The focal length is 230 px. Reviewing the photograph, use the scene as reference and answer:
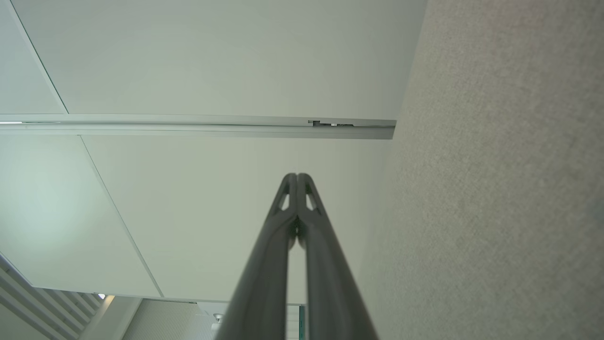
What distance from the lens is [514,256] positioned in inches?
5.89

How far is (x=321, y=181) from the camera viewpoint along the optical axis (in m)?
0.799

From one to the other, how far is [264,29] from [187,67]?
23.8 cm

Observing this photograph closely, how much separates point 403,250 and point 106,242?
1.246 metres

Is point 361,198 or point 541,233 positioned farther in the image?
point 361,198

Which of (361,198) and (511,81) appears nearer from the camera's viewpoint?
(511,81)

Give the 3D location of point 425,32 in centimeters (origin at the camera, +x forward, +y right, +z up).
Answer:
(29.1, 16.2, 17.2)

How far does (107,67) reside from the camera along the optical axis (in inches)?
24.81

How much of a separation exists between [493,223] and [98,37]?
0.887m

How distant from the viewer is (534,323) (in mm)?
133

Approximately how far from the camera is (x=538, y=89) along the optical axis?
13.5 centimetres

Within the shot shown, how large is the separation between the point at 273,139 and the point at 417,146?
1.645 ft

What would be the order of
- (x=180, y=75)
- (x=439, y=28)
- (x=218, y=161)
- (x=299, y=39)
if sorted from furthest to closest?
(x=218, y=161)
(x=180, y=75)
(x=299, y=39)
(x=439, y=28)

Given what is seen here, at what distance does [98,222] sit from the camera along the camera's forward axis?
3.128 feet

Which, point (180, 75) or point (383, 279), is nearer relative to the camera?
point (383, 279)

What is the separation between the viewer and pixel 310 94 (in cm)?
64.5

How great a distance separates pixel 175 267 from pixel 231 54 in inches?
38.92

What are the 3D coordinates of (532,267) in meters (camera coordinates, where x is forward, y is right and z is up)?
(0.137, 0.147, -0.063)

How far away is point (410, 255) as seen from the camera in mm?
300

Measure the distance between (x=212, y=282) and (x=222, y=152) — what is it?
0.722 meters

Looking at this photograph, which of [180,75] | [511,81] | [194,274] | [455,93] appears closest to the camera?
[511,81]

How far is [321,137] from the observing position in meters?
0.716

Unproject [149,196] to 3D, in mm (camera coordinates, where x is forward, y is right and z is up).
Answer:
(872, -571, -114)
